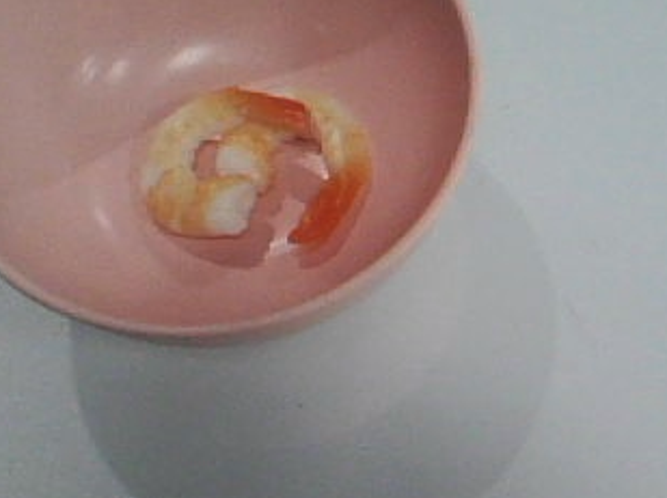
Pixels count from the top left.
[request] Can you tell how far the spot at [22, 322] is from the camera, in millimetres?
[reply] 316 mm
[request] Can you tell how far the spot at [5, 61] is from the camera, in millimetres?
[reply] 292 mm
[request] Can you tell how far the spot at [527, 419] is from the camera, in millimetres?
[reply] 292 mm
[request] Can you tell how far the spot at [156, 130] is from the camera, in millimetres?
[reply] 321 mm
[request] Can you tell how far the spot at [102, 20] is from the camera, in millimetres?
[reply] 310 mm
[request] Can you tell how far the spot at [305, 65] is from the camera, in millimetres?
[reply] 324 mm
